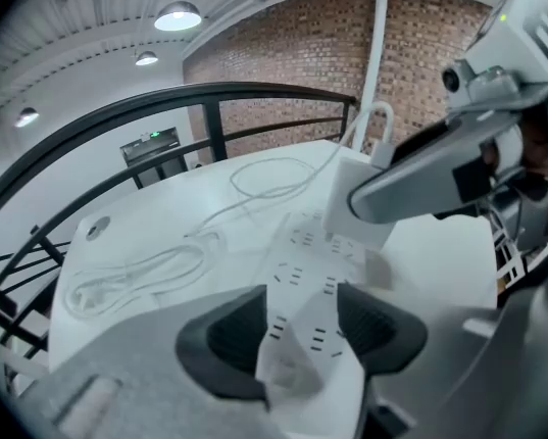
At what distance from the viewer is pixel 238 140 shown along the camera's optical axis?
9.655 ft

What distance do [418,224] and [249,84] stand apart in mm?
787

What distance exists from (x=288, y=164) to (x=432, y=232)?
0.334 metres

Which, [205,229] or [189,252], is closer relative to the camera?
[189,252]

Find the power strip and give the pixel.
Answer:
(305,279)

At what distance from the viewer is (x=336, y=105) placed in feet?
4.686

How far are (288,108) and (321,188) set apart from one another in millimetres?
2165

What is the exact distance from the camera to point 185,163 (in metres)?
4.825

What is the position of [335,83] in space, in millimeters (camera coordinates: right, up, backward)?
(642, 1536, -1263)

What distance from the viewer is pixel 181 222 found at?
0.226 meters

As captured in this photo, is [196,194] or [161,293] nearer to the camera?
[161,293]

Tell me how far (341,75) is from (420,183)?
79.31 inches

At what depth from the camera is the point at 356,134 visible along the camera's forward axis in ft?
4.492

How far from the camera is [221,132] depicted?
588mm

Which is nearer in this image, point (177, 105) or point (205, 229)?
point (205, 229)

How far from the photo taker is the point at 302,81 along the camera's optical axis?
148.8cm

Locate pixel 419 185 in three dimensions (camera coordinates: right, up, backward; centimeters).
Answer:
(6.8, 1.5, -5.2)

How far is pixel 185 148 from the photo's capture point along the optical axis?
0.545m
